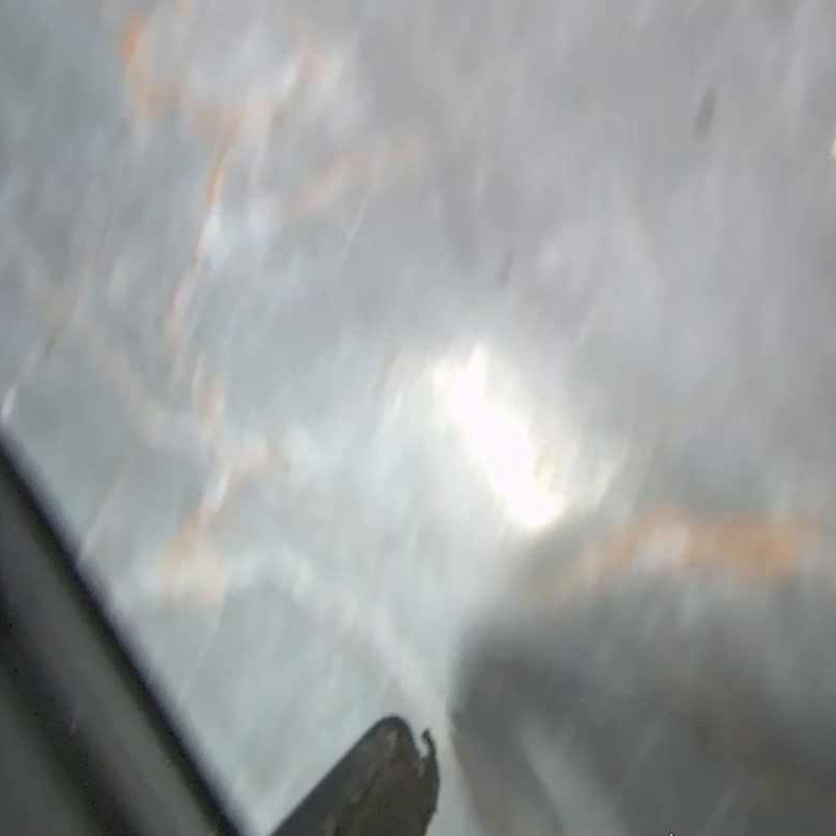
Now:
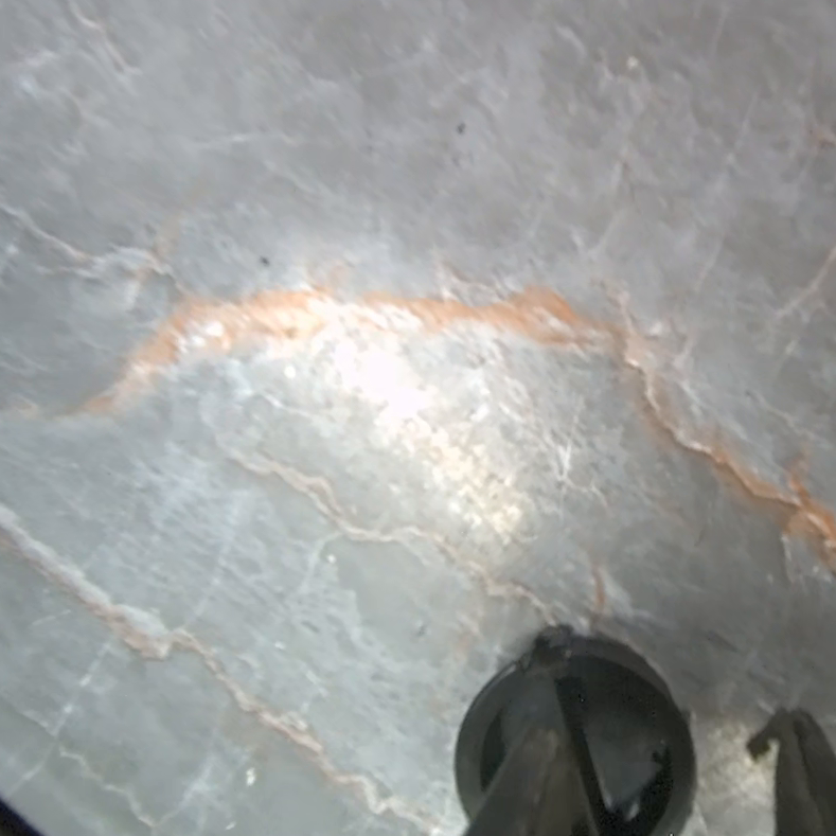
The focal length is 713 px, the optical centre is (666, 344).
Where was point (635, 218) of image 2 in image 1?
out of view
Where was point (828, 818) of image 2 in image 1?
on the gripper
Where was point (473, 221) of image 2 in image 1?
out of view
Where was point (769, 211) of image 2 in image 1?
out of view
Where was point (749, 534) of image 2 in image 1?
out of view
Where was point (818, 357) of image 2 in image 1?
out of view
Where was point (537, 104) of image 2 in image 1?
out of view
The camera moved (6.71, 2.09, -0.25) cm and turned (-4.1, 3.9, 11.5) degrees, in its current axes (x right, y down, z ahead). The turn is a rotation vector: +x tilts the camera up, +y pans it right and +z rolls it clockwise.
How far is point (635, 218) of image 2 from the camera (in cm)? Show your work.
Match in image 1: out of view, so can't triangulate
Depth by eye ~ 10.3 cm
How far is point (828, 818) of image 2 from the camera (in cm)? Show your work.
Match in image 1: it moves with the camera, so can't triangulate
Depth by eye ~ 7.3 cm
